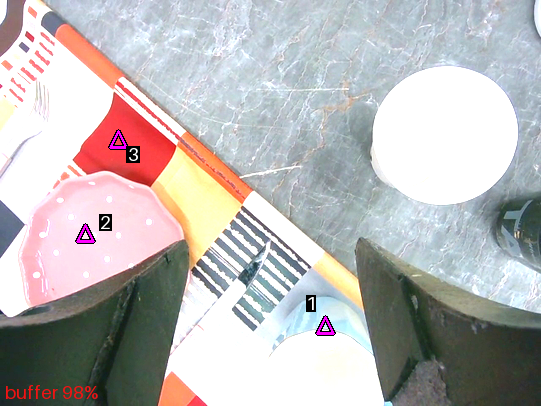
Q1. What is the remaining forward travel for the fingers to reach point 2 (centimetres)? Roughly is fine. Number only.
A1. 13

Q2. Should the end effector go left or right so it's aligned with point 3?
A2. left

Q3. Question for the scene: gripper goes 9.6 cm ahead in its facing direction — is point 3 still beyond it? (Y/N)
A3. Y

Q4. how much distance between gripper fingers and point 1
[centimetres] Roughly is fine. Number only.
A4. 11

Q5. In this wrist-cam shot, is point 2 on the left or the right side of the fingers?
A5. left

